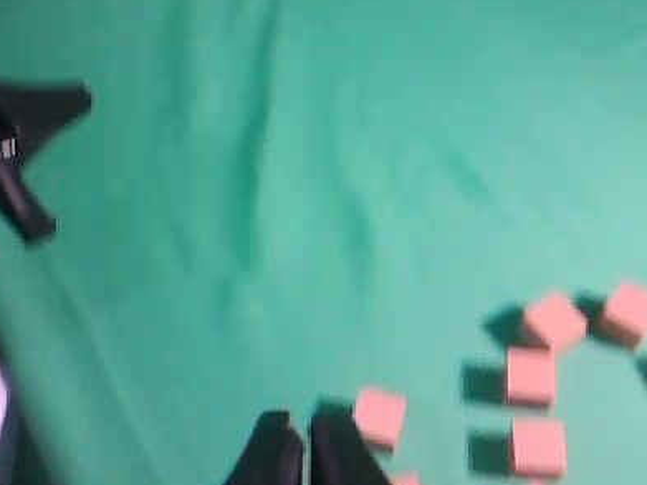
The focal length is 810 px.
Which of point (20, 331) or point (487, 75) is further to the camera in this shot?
point (487, 75)

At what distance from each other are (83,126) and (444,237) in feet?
1.111

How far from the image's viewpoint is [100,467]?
1.774 feet

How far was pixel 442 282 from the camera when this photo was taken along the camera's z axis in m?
0.602

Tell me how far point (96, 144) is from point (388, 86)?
0.264 meters

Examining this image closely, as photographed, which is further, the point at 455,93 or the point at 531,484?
the point at 455,93

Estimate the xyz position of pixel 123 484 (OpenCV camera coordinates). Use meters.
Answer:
(-0.131, 0.158, 0.532)

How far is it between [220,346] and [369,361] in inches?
4.23

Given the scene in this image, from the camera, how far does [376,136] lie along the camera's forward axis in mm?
695

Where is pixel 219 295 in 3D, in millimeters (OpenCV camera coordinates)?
(-78, 40, 608)

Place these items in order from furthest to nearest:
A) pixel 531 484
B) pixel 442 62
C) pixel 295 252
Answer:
pixel 442 62, pixel 295 252, pixel 531 484

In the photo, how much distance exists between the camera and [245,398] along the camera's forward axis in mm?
558

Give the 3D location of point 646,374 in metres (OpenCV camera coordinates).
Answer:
(0.215, 0.088, 0.552)

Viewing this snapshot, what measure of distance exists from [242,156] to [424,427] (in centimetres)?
28.1

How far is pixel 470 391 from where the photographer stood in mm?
552

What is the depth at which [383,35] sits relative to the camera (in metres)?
0.772

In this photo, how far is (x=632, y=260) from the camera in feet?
1.979

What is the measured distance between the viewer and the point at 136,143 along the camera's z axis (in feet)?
2.323

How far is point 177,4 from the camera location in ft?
2.671

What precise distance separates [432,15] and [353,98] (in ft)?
0.438

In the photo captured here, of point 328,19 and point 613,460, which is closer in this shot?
point 613,460

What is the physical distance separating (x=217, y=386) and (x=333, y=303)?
10.3 cm

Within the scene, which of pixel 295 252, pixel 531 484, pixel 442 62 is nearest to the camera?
pixel 531 484
